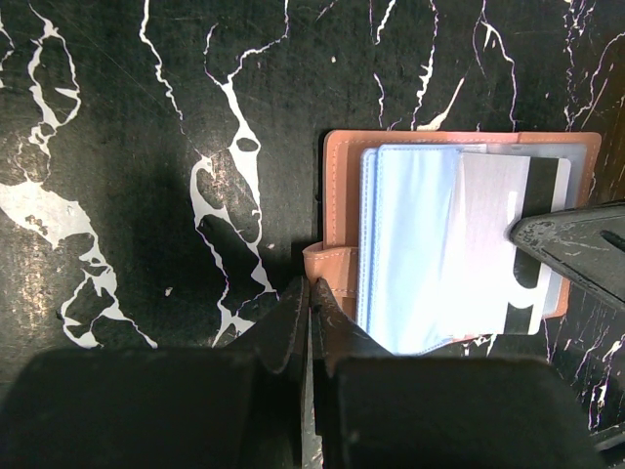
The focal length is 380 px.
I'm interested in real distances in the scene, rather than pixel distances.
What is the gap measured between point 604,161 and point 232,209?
215 millimetres

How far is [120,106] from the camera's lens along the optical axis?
111 millimetres

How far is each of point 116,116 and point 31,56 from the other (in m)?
0.024

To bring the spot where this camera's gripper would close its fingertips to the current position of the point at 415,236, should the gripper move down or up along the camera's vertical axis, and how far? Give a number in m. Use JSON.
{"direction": "up", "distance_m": 0.020}

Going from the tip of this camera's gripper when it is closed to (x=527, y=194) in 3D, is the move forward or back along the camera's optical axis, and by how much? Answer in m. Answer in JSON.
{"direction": "forward", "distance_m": 0.026}

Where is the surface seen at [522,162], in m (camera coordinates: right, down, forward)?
(0.094, -0.034, 0.170)

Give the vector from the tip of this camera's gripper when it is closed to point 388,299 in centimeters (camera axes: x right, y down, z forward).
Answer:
(3.2, 0.5, 0.4)

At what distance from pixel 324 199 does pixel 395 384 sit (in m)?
0.114

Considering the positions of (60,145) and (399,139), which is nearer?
(60,145)

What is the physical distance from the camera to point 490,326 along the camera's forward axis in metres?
0.189

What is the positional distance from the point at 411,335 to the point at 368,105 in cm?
9.7

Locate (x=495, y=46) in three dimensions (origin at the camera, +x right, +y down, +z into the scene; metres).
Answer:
(0.079, -0.083, 0.164)

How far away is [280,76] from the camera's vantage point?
0.129 meters

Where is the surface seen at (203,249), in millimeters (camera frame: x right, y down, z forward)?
(-38, 4, 132)

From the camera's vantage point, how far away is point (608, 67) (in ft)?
0.649

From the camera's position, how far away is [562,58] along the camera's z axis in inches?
7.17

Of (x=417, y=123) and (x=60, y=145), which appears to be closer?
(x=60, y=145)

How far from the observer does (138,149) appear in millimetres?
116

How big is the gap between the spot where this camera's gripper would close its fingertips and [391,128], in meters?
0.071

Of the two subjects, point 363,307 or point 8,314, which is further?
point 363,307

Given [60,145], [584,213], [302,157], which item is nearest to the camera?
[60,145]

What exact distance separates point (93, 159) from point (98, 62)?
0.027 m

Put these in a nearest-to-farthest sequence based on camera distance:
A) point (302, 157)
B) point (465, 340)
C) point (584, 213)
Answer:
1. point (302, 157)
2. point (584, 213)
3. point (465, 340)

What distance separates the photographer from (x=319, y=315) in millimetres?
104

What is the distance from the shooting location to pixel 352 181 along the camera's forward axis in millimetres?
144

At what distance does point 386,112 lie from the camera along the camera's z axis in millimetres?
149

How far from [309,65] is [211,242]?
70 mm
